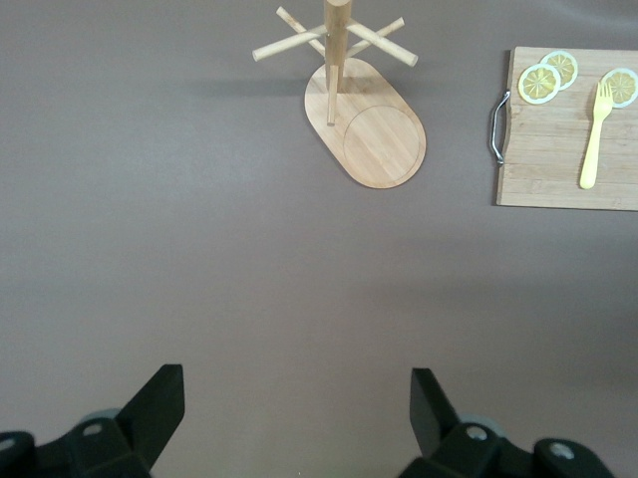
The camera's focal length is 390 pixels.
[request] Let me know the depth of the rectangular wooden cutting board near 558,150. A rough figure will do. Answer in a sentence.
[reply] From the viewpoint of this photo, the rectangular wooden cutting board near 558,150 is 59 cm away.
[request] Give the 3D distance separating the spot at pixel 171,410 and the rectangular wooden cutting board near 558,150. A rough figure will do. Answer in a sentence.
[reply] The Euclidean distance from the spot at pixel 171,410 to the rectangular wooden cutting board near 558,150 measures 65 cm.
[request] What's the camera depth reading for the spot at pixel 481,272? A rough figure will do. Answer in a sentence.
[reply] The z-distance from the camera to the spot at pixel 481,272 is 64 cm.
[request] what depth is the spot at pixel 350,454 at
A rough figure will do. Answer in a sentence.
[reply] The spot at pixel 350,454 has a depth from the camera of 68 cm.
